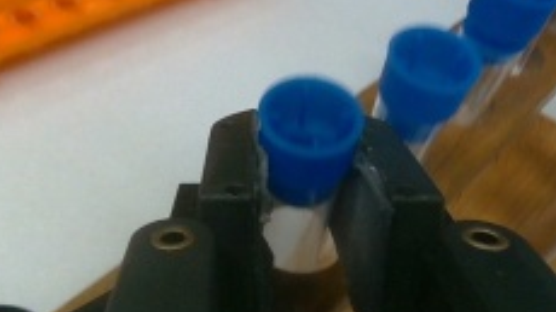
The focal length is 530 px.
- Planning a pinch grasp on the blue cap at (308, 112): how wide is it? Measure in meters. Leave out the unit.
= 0.014
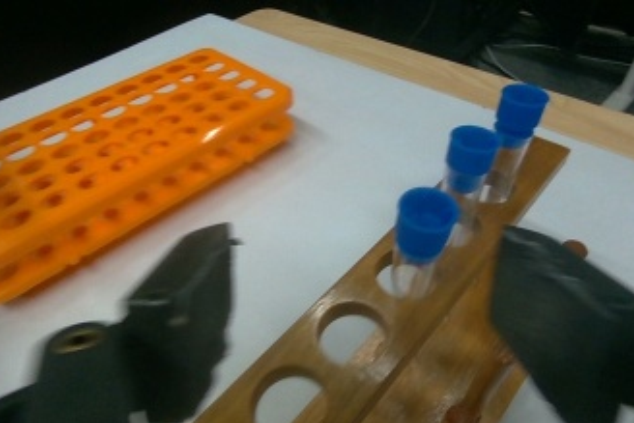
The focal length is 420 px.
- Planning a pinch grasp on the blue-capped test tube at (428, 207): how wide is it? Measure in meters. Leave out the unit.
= 0.013
